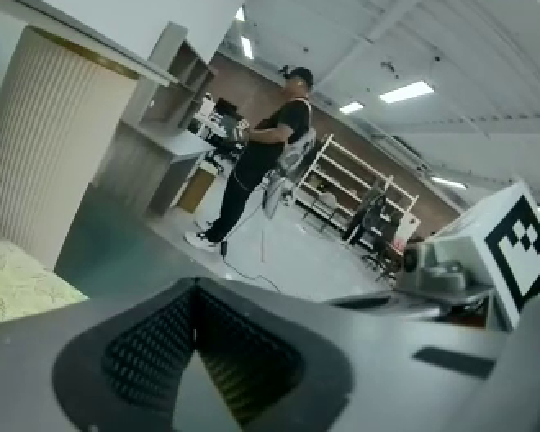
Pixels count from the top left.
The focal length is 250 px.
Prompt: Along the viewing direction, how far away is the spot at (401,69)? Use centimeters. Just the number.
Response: 303.4

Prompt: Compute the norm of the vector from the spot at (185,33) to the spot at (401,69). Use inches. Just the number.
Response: 127.2

